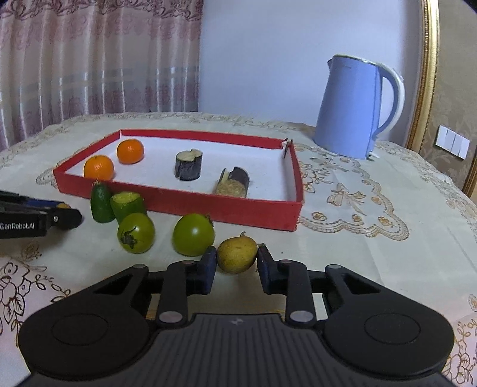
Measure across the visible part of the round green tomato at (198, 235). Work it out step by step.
True size: about 3.4 cm
Opposite edges: (173, 231), (214, 239)
Size in the image = sqrt((214 - 173)^2 + (239 - 231)^2) = 42 px
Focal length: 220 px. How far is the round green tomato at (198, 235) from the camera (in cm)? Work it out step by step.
Depth = focal length * true size / size in the image = 220 * 3.4 / 42 = 17.8 cm
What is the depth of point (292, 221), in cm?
21.3
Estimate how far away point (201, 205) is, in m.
0.212
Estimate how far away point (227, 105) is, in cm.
126.5
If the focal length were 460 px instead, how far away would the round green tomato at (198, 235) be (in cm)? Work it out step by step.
Depth = focal length * true size / size in the image = 460 * 3.4 / 42 = 37.2 cm
